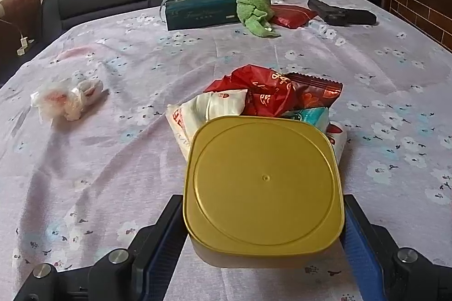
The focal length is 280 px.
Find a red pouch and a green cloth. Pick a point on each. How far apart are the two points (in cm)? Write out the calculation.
Red pouch: at (292, 15), depth ~ 52.1 cm
Green cloth: at (256, 10), depth ~ 49.2 cm
Gap in the image plane ~ 6.9 cm
Depth gap = 52.1 - 49.2 = 2.9 cm
Distance = sqrt(gap in the image plane**2 + depth gap**2) = sqrt(6.9**2 + 2.9**2) = 7.5 cm
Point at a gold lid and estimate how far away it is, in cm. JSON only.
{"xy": [263, 183], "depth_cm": 10.9}
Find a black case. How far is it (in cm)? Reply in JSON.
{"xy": [340, 12], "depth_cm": 53.3}
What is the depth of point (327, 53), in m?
0.40
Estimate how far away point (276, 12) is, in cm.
54.2
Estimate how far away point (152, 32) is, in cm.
51.9
